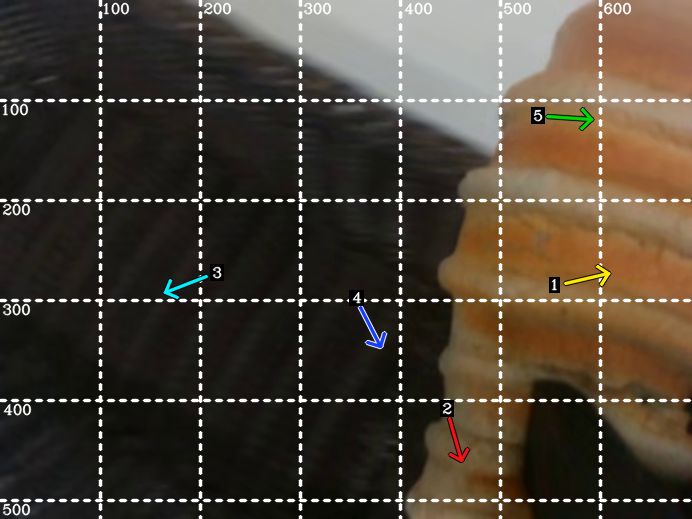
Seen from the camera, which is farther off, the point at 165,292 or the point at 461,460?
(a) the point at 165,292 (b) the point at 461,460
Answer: (a)
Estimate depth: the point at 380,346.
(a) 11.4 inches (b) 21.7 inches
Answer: (a)
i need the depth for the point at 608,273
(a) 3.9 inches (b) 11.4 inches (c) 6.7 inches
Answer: (a)
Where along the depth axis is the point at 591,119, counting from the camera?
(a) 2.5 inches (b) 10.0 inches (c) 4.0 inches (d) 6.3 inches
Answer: (c)
